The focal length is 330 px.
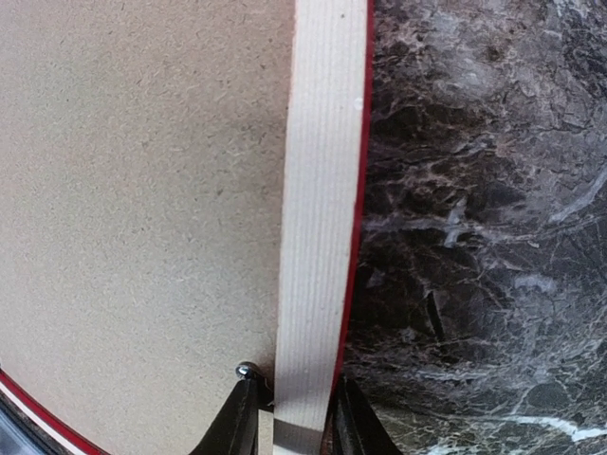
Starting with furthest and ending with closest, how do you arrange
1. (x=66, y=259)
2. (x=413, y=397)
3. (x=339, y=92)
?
1. (x=66, y=259)
2. (x=413, y=397)
3. (x=339, y=92)

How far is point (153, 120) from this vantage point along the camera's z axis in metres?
0.093

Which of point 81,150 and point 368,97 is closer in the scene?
point 368,97

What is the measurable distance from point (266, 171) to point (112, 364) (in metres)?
0.114

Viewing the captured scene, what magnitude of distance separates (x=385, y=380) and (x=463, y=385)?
0.086 feet

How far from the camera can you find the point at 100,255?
0.364ft

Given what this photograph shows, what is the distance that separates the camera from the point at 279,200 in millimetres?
88

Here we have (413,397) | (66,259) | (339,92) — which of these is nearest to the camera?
(339,92)

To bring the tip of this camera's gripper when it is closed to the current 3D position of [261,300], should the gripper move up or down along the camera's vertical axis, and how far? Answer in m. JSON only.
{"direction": "up", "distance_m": 0.031}

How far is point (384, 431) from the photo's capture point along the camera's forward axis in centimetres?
6.3

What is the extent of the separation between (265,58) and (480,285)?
0.086m

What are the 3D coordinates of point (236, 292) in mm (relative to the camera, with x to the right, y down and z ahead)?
(-18, 20, 97)

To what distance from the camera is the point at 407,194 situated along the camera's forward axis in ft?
0.262

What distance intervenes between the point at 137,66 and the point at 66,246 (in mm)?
81

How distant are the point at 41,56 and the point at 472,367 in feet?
0.700

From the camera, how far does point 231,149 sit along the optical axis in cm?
8.8

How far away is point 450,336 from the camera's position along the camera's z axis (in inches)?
3.33

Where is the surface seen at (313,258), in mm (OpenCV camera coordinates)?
(4, 7, 74)

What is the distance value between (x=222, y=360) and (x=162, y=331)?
2.5cm

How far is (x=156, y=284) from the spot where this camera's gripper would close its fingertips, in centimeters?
6.0

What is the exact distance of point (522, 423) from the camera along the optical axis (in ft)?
0.271

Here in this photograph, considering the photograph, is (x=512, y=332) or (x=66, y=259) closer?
(x=512, y=332)

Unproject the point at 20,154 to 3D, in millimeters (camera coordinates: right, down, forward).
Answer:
(-135, -36, 118)

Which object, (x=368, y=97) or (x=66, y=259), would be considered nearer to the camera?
(x=368, y=97)

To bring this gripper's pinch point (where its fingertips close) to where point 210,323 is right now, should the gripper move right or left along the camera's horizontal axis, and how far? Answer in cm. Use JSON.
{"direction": "left", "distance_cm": 2.8}

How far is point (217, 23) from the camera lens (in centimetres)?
8.1

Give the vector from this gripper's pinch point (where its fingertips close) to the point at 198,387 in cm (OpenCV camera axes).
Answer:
(-3.7, 0.9, 1.7)
